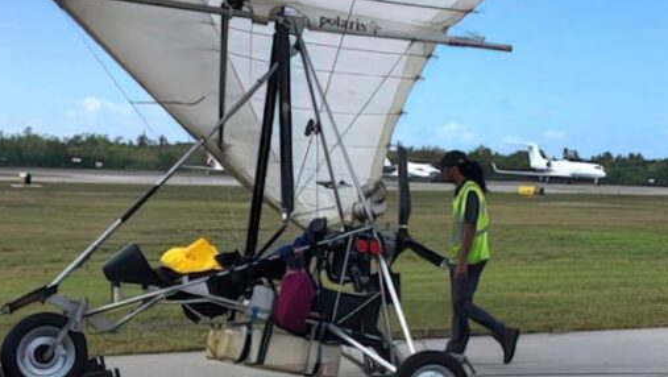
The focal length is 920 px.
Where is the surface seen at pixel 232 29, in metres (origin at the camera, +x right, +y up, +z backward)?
(-0.83, 1.30, -7.64)

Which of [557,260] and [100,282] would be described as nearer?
[100,282]

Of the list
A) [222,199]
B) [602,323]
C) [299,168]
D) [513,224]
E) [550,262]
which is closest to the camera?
[299,168]

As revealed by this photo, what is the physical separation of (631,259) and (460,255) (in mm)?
12609

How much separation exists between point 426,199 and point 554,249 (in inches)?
842

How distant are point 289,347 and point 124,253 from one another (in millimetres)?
1348

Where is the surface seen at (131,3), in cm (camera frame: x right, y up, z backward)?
(-145, 132, -672)

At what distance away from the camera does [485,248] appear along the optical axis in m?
8.20

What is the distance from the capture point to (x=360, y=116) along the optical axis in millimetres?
8926

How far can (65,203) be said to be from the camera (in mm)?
32749

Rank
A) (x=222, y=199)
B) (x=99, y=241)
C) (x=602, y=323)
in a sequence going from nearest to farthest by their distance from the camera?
1. (x=99, y=241)
2. (x=602, y=323)
3. (x=222, y=199)

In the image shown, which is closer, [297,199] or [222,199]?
[297,199]

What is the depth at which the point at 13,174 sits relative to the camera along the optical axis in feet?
200

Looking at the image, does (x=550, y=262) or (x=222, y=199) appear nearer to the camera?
(x=222, y=199)

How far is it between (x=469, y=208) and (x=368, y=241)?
4.44 ft

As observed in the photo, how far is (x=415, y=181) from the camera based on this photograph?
6728 centimetres

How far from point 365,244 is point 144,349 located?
313 centimetres

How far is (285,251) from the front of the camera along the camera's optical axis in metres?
6.76

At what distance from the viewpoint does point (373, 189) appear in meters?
7.53

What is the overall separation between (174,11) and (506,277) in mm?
9580

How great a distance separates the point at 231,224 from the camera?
8.80m

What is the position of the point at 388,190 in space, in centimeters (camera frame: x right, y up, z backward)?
(51, -2, -864)

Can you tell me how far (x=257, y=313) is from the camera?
662 cm
